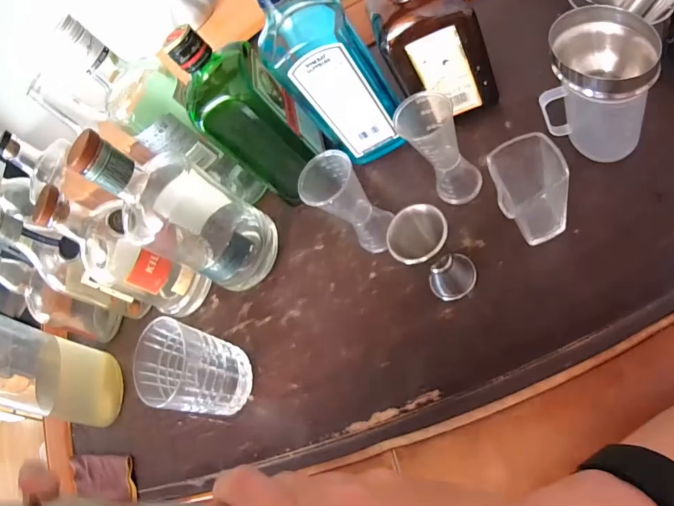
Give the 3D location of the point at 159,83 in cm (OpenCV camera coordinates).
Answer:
(-17.6, -15.7, 35.9)

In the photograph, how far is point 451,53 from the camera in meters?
0.324

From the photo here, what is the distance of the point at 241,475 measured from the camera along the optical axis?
0.482 ft

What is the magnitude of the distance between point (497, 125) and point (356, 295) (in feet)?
0.699

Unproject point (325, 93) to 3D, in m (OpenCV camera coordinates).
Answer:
(-0.014, -0.135, 0.347)

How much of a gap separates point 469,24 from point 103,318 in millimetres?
592

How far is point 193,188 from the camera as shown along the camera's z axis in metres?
0.520

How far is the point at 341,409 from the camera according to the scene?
0.348 meters

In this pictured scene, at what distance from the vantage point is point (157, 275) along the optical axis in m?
0.430

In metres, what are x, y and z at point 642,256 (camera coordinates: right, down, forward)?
(0.241, 0.003, 0.276)

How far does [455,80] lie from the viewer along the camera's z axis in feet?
1.151

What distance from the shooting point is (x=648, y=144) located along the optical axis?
0.963 feet

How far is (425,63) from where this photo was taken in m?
0.331

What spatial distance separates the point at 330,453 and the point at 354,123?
296 mm

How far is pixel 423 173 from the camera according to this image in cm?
40.6
